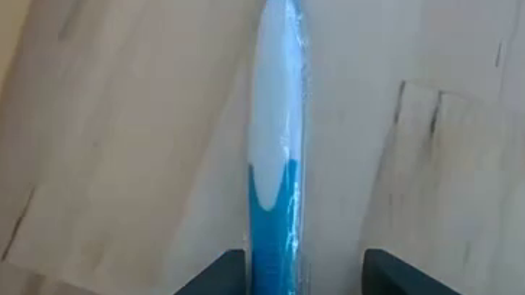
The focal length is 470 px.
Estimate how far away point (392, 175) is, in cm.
11.9
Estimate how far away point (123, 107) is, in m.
0.13
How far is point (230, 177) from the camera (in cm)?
12.0
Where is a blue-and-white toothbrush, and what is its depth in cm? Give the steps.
Location: (276, 103)
Edges: (249, 202), (301, 203)
Apparent span = sqrt((301 - 249)^2 + (203 - 202)^2) = 52 px
True span ≈ 1.2 cm
Distance = focal length * true span / apparent span = 470 * 1.2 / 52 = 10.8 cm
